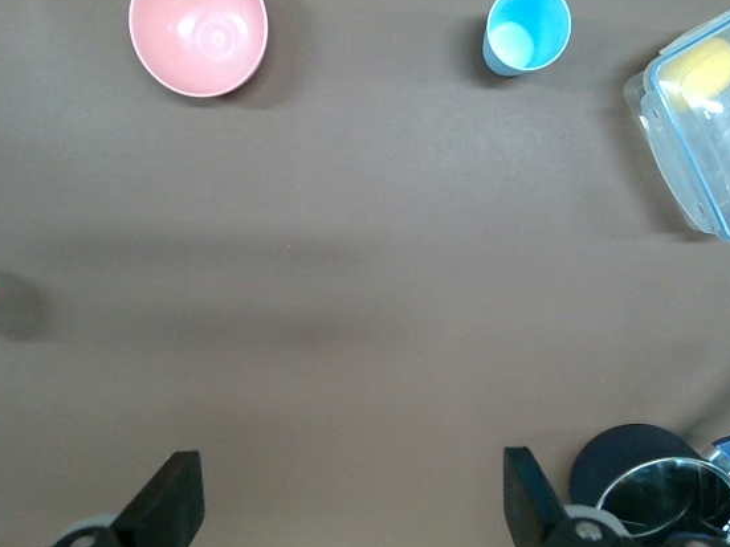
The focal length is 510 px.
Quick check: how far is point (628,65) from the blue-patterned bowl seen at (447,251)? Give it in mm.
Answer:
can't see any blue-patterned bowl
Find the pink bowl. Give the pixel, then the depth in mm.
Answer:
(198,21), 531 mm
Find the single blue cup. Give the pixel, then the depth in mm.
Answer:
(529,27), 518 mm
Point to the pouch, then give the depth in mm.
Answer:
no pouch visible
